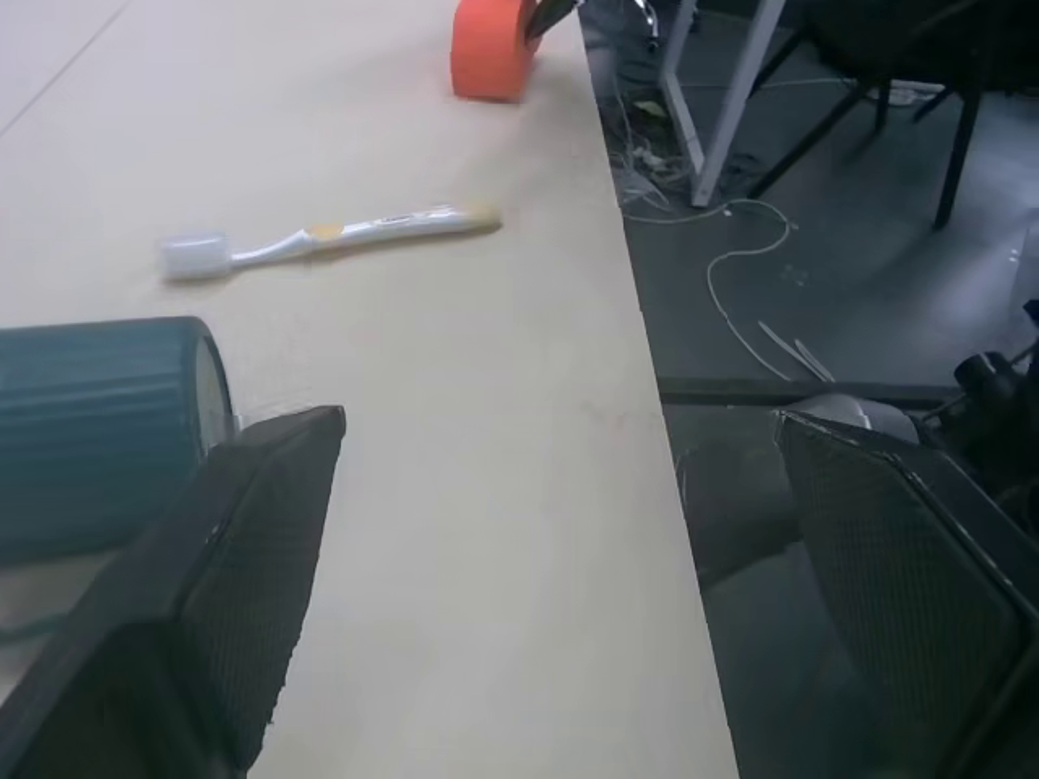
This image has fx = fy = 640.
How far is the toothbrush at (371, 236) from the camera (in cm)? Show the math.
Physical span ≈ 16.7 cm
Edge pixels: (162, 261), (501, 222)
Span in the image = √((501 − 162)² + (261 − 222)²) = 341 px
Distance from the camera = focal length × physical span / span in the image = 640 × 16.7 / 341 = 31.3 cm
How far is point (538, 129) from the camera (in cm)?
42.5
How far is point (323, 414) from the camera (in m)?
0.10
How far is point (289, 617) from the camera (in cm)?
7.7
